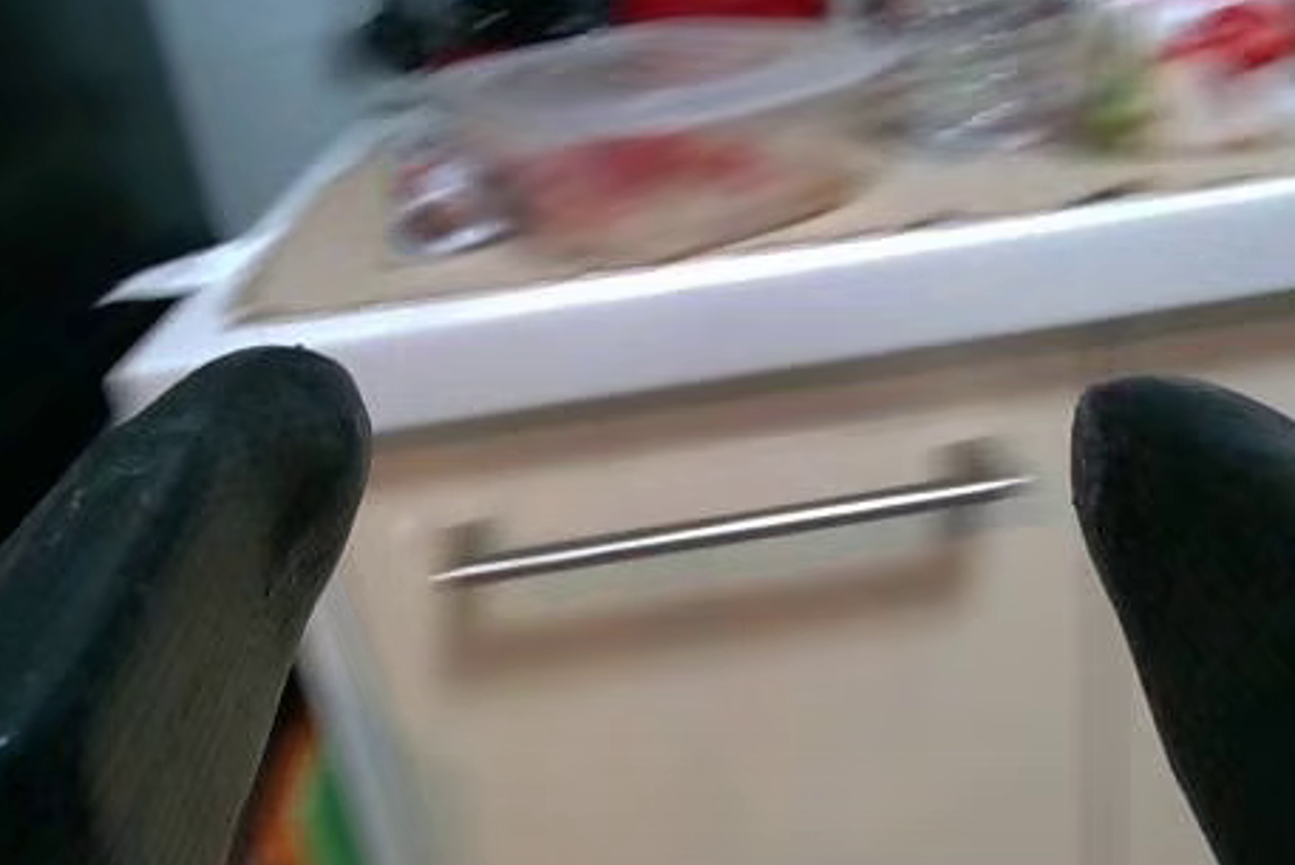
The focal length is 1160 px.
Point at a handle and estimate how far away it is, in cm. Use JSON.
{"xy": [984, 483], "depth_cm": 40.8}
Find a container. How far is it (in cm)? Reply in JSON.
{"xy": [656, 143], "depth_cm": 38.7}
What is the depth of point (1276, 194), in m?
0.383
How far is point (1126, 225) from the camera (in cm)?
38.2
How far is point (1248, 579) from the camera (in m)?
0.076
